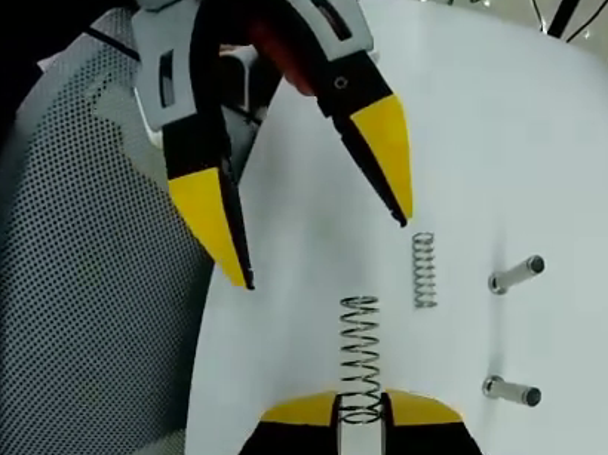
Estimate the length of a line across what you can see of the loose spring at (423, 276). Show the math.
True size: about 5.7 cm
Endpoints: (422, 231), (425, 308)
Size in pixels = sqrt((425 - 422)^2 + (308 - 231)^2) = 77 px
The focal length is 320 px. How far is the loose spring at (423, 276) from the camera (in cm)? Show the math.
Depth = focal length * true size / size in pixels = 320 * 5.7 / 77 = 23.7 cm
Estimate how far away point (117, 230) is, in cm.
17.5
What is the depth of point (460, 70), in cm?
28.2
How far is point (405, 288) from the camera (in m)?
0.218
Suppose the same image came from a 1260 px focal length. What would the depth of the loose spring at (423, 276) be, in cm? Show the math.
Depth = focal length * true size / size in pixels = 1260 * 5.7 / 77 = 93.3 cm
